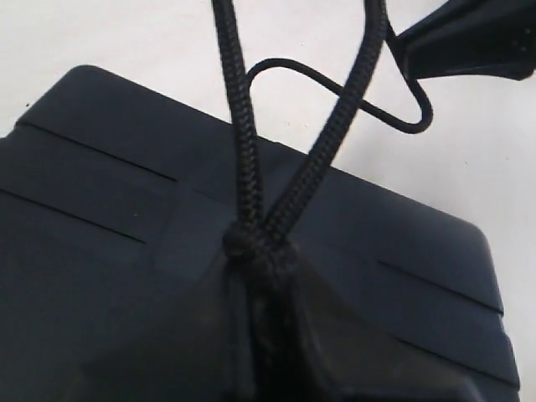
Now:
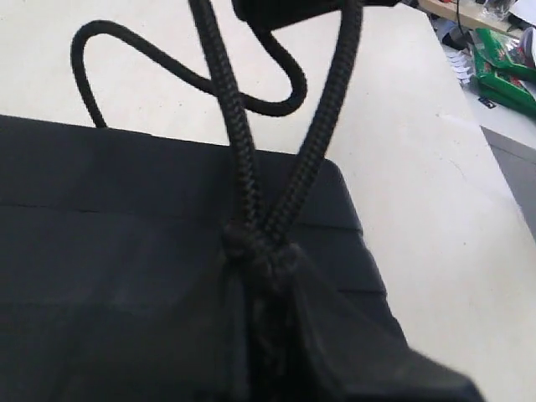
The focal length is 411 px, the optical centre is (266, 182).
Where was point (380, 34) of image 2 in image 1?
[527, 96]
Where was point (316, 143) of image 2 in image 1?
moved
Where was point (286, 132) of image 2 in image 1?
[415, 176]
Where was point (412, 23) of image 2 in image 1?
out of view
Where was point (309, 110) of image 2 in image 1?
[442, 159]
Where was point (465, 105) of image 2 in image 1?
out of view
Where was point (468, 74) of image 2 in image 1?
out of view
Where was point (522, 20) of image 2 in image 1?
out of view
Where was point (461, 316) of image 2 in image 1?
out of view
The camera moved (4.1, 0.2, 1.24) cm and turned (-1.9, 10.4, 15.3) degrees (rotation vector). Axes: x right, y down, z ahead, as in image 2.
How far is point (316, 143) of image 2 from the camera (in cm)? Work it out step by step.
In image 1: it moved, so can't triangulate
Depth ≈ 10.7 cm
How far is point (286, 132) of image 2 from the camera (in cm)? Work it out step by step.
In image 1: (415, 176)
Lens distortion: small
With the camera's turn undone = (415, 176) rotated by (1.9, -10.4, -15.3) degrees = (328, 135)
Shift in x = 328 - 286 = 42 px
Pixels from centre = 328 - 266 = 62 px
Depth = (focal length × move right - pixels from centre × move ahead) / shift = (411 × 4.1 - 62 × 1.24) / 42 = (1685.1 - 76.88) / 42 = 1608.22 / 42 = 38.3 cm
